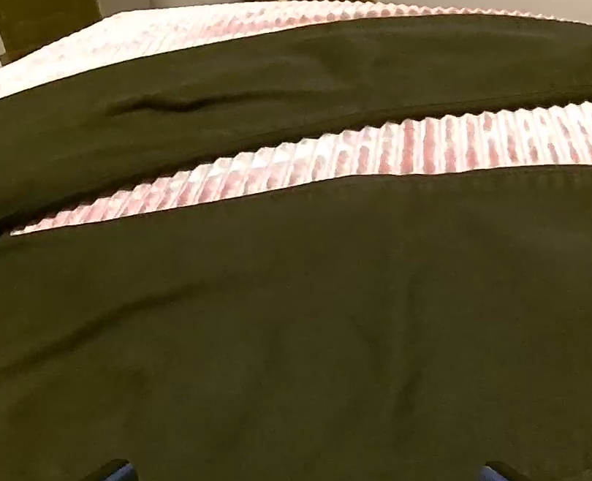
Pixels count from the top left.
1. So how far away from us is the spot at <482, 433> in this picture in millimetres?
About 140 mm.
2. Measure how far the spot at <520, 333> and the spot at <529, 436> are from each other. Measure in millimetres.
About 36 mm.
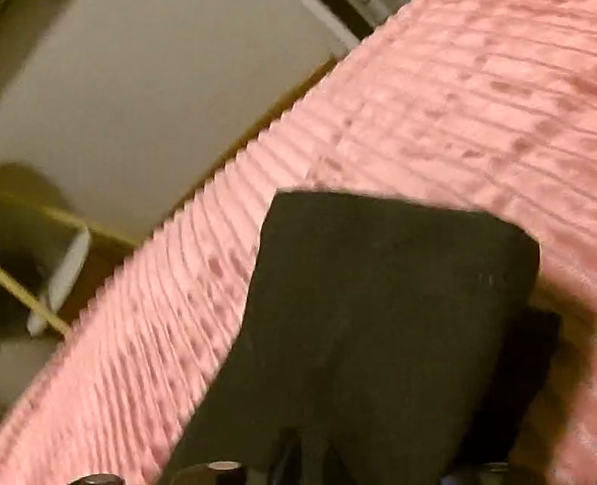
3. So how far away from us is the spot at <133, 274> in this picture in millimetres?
About 438 mm.
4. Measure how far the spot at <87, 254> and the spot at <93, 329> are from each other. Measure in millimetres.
About 1321 mm.
